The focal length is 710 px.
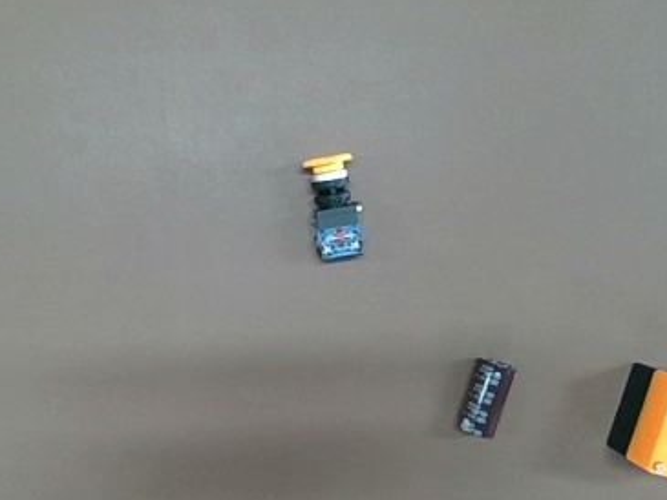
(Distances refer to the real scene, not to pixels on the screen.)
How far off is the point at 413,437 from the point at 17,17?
1.533 feet

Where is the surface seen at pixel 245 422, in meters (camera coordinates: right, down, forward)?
(-0.073, 0.145, 0.581)

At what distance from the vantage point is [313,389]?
587 millimetres

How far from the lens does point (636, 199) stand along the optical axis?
2.011 ft

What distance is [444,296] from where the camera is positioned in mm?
597

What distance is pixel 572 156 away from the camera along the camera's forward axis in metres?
0.60

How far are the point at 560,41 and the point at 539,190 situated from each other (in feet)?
0.38

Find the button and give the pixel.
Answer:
(333, 210)

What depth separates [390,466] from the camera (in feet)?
1.96

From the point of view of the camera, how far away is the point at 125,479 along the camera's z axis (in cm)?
57.0

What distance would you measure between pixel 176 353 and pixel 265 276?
98 millimetres

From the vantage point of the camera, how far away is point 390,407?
596mm

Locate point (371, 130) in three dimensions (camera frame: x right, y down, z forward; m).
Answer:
(0.029, -0.094, 0.582)

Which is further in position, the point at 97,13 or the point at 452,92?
the point at 452,92

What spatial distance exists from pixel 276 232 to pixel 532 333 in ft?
0.75

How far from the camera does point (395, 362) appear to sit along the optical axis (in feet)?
1.95
